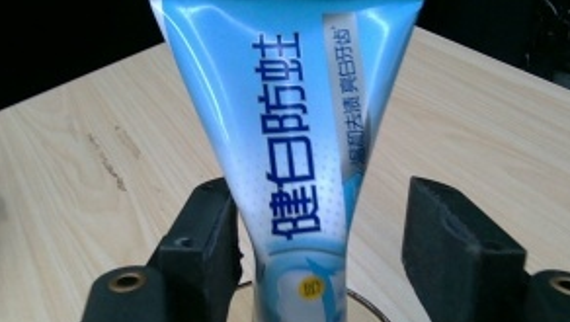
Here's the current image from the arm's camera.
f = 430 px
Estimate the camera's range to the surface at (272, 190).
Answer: 0.079 metres
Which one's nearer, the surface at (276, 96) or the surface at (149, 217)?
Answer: the surface at (276, 96)
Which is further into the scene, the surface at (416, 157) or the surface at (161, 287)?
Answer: the surface at (416, 157)
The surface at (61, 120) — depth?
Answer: 0.403 metres
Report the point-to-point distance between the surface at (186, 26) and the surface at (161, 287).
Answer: 0.048 metres
